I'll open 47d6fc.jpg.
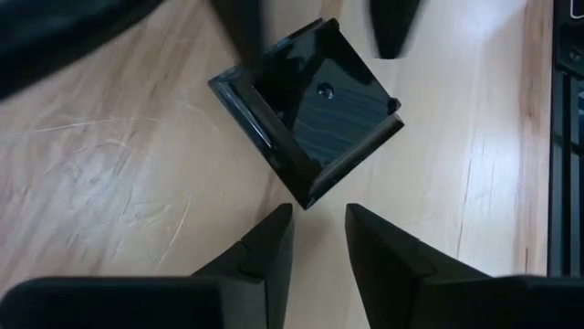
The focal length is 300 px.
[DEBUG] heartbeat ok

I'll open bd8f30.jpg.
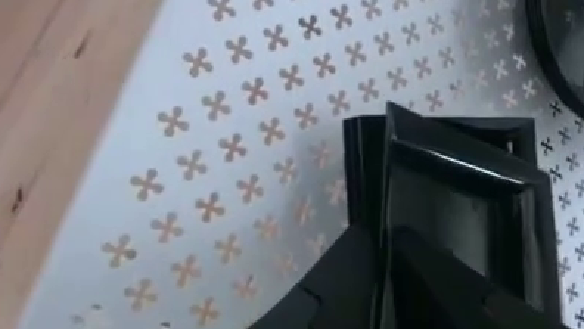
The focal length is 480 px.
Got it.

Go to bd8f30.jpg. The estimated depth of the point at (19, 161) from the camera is 225mm.
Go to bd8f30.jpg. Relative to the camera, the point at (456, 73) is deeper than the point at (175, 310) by 39mm.
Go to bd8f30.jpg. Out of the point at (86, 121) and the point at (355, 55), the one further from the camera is the point at (86, 121).
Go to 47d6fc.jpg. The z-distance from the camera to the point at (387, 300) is 71mm.
